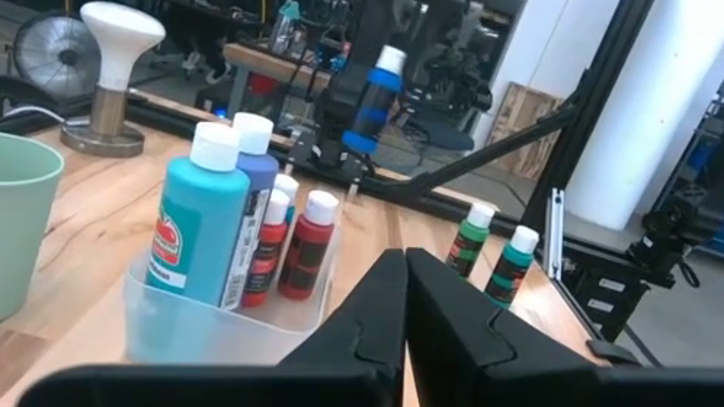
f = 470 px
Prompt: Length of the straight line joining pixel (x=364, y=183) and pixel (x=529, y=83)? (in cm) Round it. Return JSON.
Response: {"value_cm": 387}

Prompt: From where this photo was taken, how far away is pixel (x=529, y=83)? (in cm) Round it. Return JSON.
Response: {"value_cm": 417}

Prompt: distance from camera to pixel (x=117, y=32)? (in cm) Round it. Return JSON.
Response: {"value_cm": 54}

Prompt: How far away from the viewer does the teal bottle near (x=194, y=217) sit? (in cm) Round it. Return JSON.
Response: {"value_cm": 28}

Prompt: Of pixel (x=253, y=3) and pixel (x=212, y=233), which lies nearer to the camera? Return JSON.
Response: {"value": "pixel (x=212, y=233)"}

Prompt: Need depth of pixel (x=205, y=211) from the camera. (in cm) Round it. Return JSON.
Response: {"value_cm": 28}

